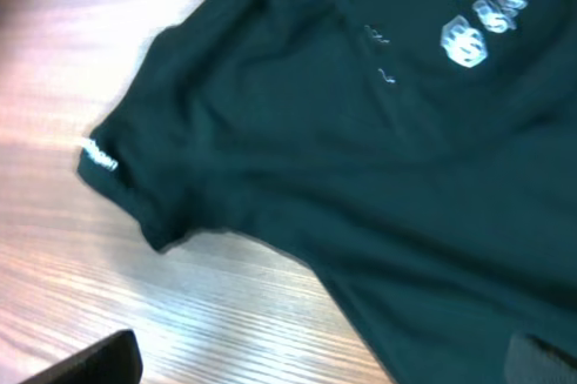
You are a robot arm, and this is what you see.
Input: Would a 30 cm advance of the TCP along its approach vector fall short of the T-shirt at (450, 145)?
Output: nope
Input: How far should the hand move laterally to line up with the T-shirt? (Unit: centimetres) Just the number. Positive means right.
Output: 8.9
